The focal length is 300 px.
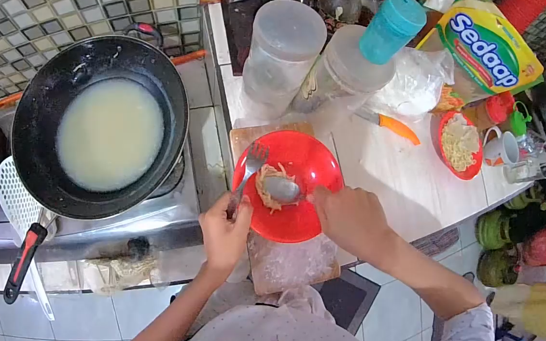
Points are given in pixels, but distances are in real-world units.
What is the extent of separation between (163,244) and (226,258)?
11.32 inches

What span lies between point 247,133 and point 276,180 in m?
0.089

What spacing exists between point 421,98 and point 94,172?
0.619 m

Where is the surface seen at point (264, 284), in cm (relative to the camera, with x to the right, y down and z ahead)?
(-0.9, 16.3, 40.5)

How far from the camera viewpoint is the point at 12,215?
413 millimetres

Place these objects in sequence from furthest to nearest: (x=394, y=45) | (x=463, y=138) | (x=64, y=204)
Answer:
(x=463, y=138) > (x=64, y=204) > (x=394, y=45)

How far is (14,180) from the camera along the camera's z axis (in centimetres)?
43.5

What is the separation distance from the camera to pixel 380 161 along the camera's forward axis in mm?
548

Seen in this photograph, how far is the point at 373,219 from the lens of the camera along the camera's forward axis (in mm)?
333

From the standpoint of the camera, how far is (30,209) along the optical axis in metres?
0.442

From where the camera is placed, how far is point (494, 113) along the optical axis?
1.674 feet

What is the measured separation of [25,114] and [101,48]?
20.1cm

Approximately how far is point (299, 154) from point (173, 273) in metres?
0.378

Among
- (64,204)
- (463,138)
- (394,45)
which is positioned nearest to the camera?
(394,45)

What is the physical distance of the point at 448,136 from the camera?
556mm

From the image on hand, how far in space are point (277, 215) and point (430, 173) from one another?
373 mm

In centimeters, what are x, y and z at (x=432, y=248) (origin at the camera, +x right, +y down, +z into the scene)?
(95.7, 45.4, 153.3)

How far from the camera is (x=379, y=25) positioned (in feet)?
0.917

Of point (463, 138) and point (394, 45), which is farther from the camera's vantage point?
point (463, 138)

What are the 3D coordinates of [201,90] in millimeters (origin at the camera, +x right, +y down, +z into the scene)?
(-173, -198, 696)

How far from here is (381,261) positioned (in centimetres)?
31.8

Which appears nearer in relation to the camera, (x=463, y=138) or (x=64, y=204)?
(x=64, y=204)

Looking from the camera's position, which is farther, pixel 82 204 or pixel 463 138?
pixel 463 138
